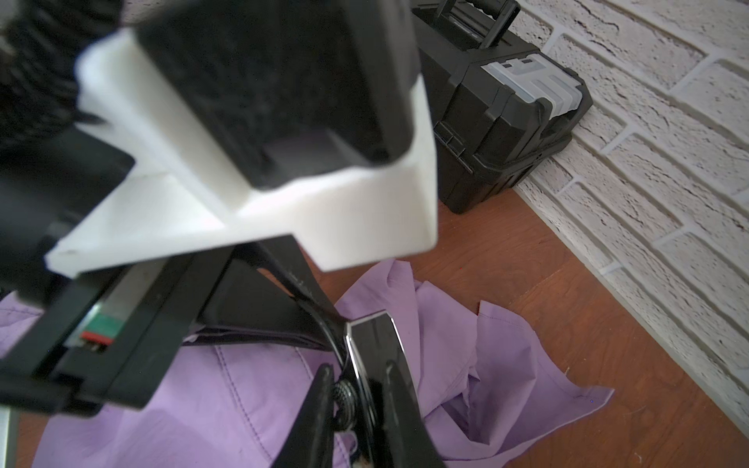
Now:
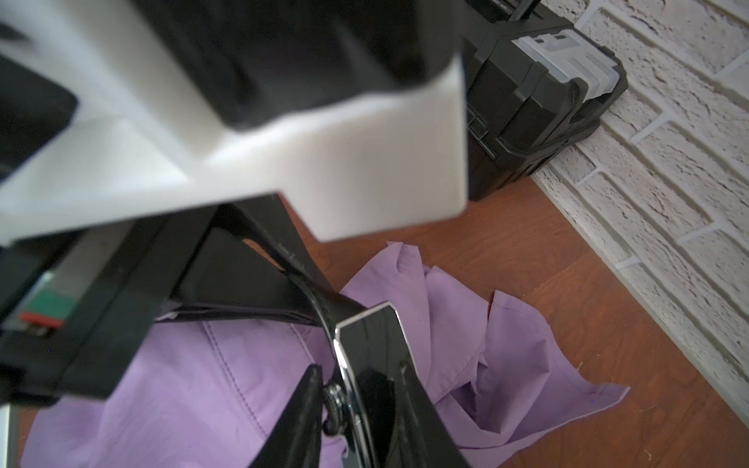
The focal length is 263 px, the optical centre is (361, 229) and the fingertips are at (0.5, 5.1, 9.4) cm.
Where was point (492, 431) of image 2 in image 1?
[482, 443]
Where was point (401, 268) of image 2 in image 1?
[391, 282]
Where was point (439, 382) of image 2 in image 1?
[429, 394]
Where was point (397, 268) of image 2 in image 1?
[388, 282]
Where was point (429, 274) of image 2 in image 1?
[420, 289]
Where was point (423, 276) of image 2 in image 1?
[413, 291]
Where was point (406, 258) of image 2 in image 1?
[397, 273]
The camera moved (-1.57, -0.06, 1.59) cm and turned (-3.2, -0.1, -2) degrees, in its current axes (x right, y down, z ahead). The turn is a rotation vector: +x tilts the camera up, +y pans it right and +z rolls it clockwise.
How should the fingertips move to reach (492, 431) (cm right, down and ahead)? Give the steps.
Match in image 1: (482, 443)
Lens distortion: small
Corrected for the turn = (482, 443) rotated by (3.2, 0.1, 2) degrees = (470, 424)
Shift in x = 470 - 492 = -22 px
Pixels from centre = 470 - 361 = 109 px
Depth = (focal length * move right - pixels from centre * move ahead) / shift = (263 * (-1.57) - 109 * 1.59) / (-22) = (-412.91 - 173.31) / (-22) = -586.22 / (-22) = 26.6 cm
Right of the camera: about 13.3 cm
Down from the camera: about 19.1 cm
From the fingertips = (right, down, depth) - fingertips = (13.3, 19.1, 26.6) - (0.5, 5.1, 9.4) = (12.8, 14.0, 17.2) cm
Between the fingers? no
